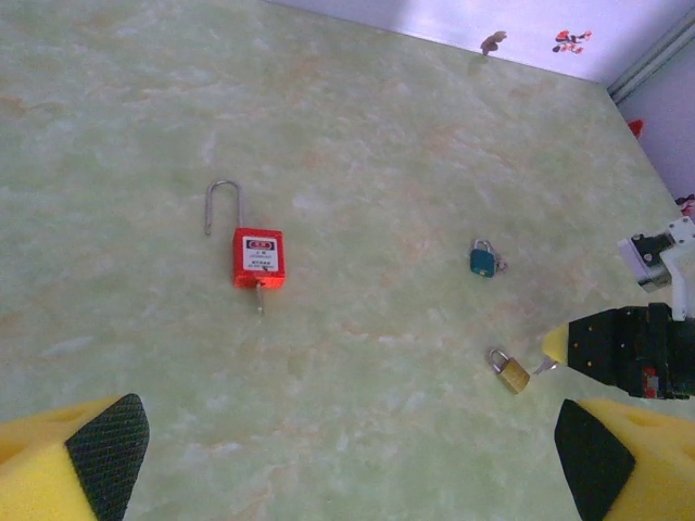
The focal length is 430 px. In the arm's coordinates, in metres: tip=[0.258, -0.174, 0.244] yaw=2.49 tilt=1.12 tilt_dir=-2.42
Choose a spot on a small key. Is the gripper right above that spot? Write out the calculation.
Small key: pixel (540, 368)
Where the gripper would land: (221, 481)
Gap right in the picture ≈ 0.279 m
Gap up in the picture ≈ 0.109 m
Picture right, in the arm's axes = (cos(yaw), sin(yaw)) = (cos(2.49), sin(2.49)) = (-0.795, 0.606)
Picture up, in the arm's axes = (-sin(yaw), cos(yaw)) = (-0.606, -0.795)
Move = gap right × picture right + gap up × picture up = 0.279 × (-0.795, 0.606) + 0.109 × (-0.606, -0.795) = (-0.288, 0.082) m
Goal = tip + move = (0.258, -0.174) + (-0.288, 0.082) = (-0.030, -0.092) m
Length of the move = √((-0.288)² + 0.082²) = 0.299 m
Lined up (within 0.02 m)? 0.299 ≥ 0.02, so no
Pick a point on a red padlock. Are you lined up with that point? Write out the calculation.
Red padlock: pixel (258, 256)
Where the gripper would land: (221, 481)
Gap right in the picture ≈ 0.000 m
Gap up in the picture ≈ 0.157 m
Picture right, in the arm's axes = (cos(yaw), sin(yaw)) = (cos(2.49), sin(2.49)) = (-0.795, 0.606)
Picture up, in the arm's axes = (-sin(yaw), cos(yaw)) = (-0.606, -0.795)
Move = gap right × picture right + gap up × picture up = 0.000 × (-0.795, 0.606) + 0.157 × (-0.606, -0.795) = (-0.095, -0.125) m
Goal = tip + move = (0.258, -0.174) + (-0.095, -0.125) = (0.163, -0.299) m
Length of the move = √((-0.095)² + (-0.125)²) = 0.157 m
Lined up (within 0.02 m)? 0.157 ≥ 0.02, so no
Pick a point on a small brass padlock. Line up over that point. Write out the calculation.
Small brass padlock: pixel (508, 369)
Where the gripper would land: (221, 481)
Gap right in the picture ≈ 0.238 m
Gap up in the picture ≈ 0.101 m
Picture right, in the arm's axes = (cos(yaw), sin(yaw)) = (cos(2.49), sin(2.49)) = (-0.795, 0.606)
Picture up, in the arm's axes = (-sin(yaw), cos(yaw)) = (-0.606, -0.795)
Move = gap right × picture right + gap up × picture up = 0.238 × (-0.795, 0.606) + 0.101 × (-0.606, -0.795) = (-0.250, 0.064) m
Goal = tip + move = (0.258, -0.174) + (-0.250, 0.064) = (0.008, -0.110) m
Length of the move = √((-0.250)² + 0.064²) = 0.258 m
Lined up to begin with (within 0.02 m)? 0.258 ≥ 0.02, so no
